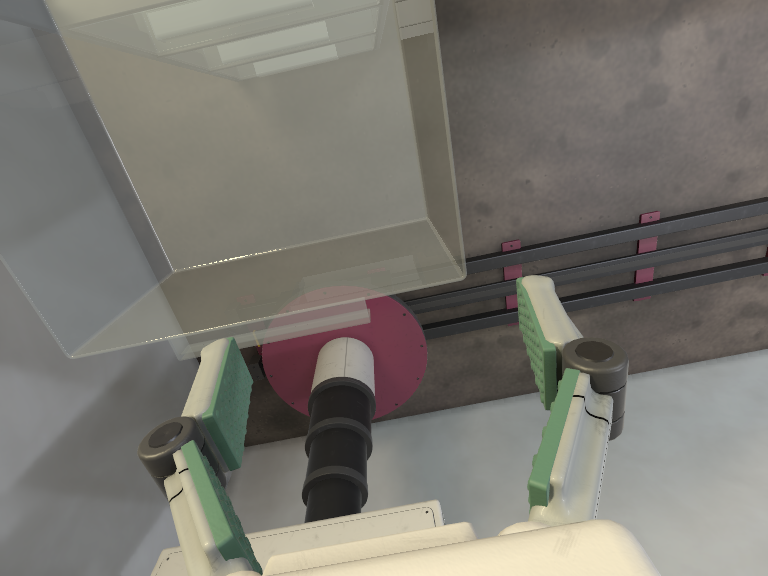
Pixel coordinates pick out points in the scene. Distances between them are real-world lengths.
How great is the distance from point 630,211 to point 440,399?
3.055 ft

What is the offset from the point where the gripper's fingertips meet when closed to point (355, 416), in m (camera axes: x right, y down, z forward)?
(-0.058, 0.252, 0.641)

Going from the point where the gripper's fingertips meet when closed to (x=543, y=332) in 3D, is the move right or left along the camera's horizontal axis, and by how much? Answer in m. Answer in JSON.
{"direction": "right", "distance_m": 0.051}

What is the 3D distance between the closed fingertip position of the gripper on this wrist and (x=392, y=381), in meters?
0.992

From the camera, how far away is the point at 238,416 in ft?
0.446

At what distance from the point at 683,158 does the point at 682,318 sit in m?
0.589

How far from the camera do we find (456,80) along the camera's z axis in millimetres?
1024

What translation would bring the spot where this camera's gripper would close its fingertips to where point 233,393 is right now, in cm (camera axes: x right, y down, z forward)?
(-5.3, 1.8, -1.9)

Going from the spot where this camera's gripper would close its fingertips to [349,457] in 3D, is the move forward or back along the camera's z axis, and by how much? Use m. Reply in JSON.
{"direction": "forward", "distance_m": 0.553}

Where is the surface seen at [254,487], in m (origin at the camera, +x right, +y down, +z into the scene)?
(-0.466, 0.718, 1.355)

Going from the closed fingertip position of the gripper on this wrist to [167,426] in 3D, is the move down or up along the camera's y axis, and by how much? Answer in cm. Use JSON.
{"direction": "down", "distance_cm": 2.0}

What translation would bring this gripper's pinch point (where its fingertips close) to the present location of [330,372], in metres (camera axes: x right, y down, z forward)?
(-0.127, 0.184, 0.752)

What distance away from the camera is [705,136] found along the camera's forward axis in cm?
111.5

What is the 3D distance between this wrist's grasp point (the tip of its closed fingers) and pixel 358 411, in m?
0.707

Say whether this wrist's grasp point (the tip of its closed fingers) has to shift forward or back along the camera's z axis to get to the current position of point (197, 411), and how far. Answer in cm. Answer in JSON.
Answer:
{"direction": "back", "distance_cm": 4.2}

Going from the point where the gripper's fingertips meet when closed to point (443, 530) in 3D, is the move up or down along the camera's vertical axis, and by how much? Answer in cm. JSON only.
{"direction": "down", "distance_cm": 1.9}

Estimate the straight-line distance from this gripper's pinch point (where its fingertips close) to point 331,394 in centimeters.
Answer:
73.6

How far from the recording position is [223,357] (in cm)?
14.4

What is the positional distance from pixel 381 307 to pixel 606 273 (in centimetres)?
79.8

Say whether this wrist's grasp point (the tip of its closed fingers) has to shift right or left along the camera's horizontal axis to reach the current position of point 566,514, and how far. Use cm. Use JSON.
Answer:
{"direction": "right", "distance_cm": 3.7}
